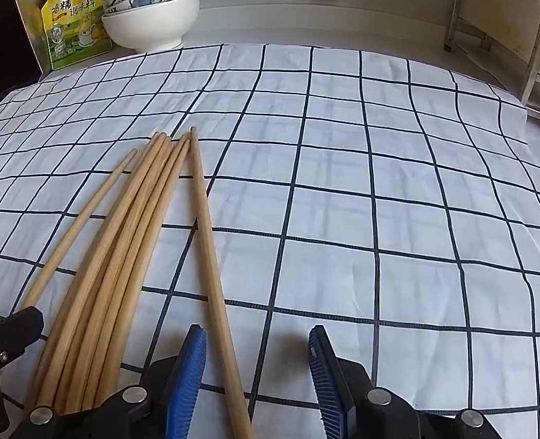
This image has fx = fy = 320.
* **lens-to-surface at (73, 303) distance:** 12.7cm
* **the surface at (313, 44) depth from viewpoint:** 36.5cm
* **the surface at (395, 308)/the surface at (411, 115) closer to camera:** The surface at (395, 308)
